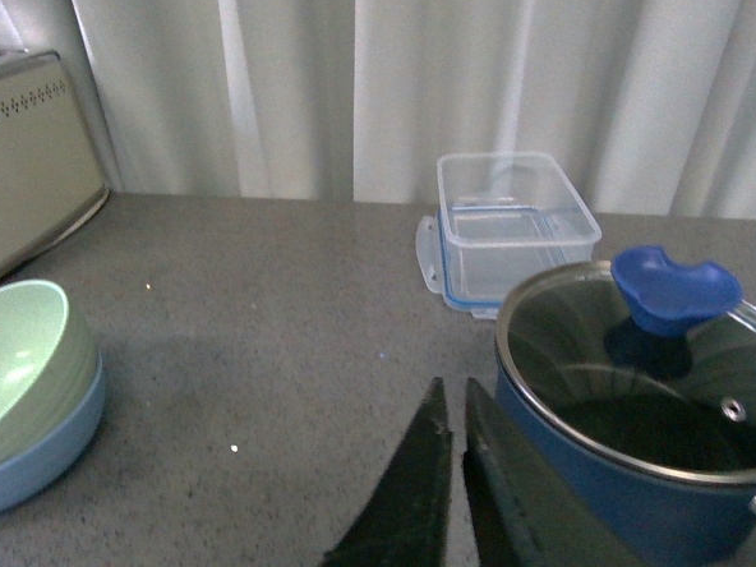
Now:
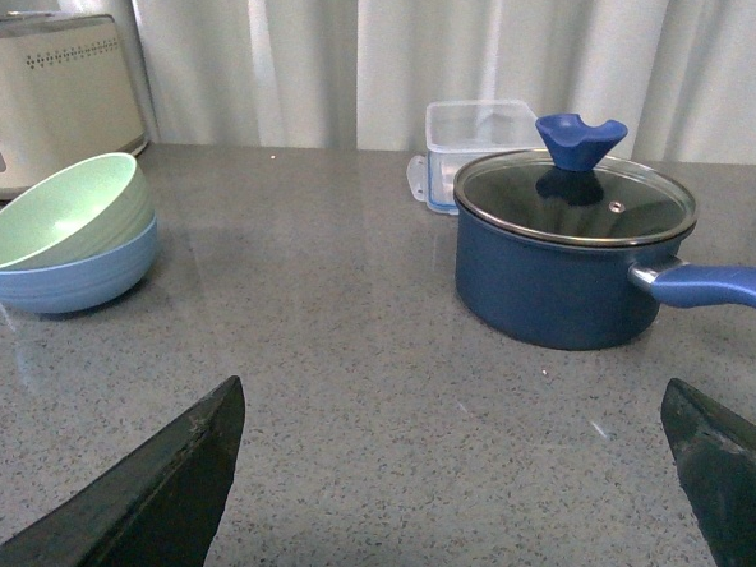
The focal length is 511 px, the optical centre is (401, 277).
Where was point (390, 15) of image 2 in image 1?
[393, 53]
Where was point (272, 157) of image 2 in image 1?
[255, 216]
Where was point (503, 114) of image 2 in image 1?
[524, 165]
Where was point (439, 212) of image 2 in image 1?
[459, 311]
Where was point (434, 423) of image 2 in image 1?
out of view
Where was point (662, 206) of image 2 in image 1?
out of view
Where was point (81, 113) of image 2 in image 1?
[20, 177]
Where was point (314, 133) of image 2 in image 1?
[304, 181]
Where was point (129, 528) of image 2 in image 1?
on the gripper
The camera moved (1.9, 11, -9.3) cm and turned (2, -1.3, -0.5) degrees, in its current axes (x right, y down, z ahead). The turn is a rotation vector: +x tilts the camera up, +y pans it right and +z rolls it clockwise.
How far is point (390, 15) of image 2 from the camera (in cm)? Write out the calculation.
Match in image 1: (393, 53)
Lens distortion: small
With the camera's turn undone = (393, 53) rotated by (-2, 1.3, 0.5) degrees = (406, 74)
Disparity in y = 74 − 15 = 59 px
Pixels from centre = 74 − 277 = -203 px
Depth = (focal length × move down − pixels from centre × move ahead) / disparity = (511 × 11 − (-203) × (-9.3)) / 59 = (5621 − 1887.9) / 59 = 3733.1 / 59 = 63.3 cm
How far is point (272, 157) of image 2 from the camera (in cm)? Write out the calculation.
Match in image 1: (255, 216)
Lens distortion: small
With the camera's turn undone = (255, 216) rotated by (-2, 1.3, 0.5) degrees = (268, 233)
Disparity in y = 233 − 157 = 76 px
Pixels from centre = 233 − 277 = -44 px
Depth = (focal length × move down − pixels from centre × move ahead) / disparity = (511 × 11 − (-44) × (-9.3)) / 76 = (5621 − 409.2) / 76 = 5211.8 / 76 = 68.6 cm
